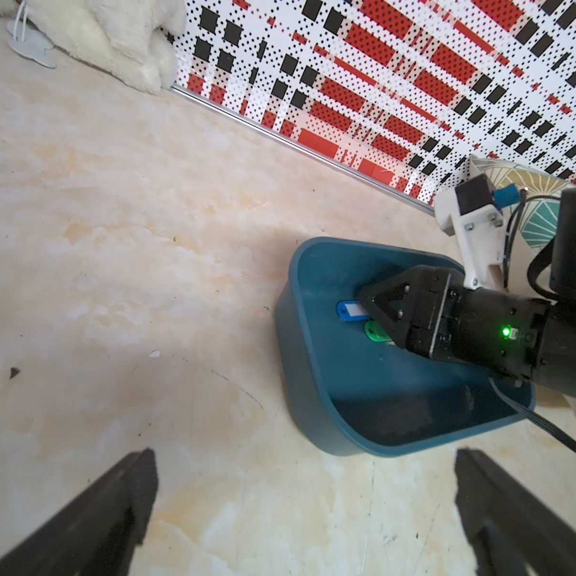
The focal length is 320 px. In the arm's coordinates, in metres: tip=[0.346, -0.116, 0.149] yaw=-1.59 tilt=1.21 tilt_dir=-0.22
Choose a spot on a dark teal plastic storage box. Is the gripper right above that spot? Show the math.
Dark teal plastic storage box: at (379, 401)
Where the gripper would land: (196, 520)
Error right in the picture ≈ 0.146 m
Error up in the picture ≈ 0.090 m
Picture right, in the arm's axes = (cos(yaw), sin(yaw)) = (cos(-1.59), sin(-1.59)) = (-0.019, -1.000)
Picture up, in the arm's axes = (-sin(yaw), cos(yaw)) = (1.000, -0.019)
Move = error right × picture right + error up × picture up = 0.146 × (-0.019, -1.000) + 0.090 × (1.000, -0.019) = (0.087, -0.148) m
Target = tip + move = (0.346, -0.116) + (0.087, -0.148) = (0.433, -0.264) m
Distance to move = √(0.087² + (-0.148)²) = 0.172 m
Lined up (within 0.02 m)? 0.172 ≥ 0.02, so no
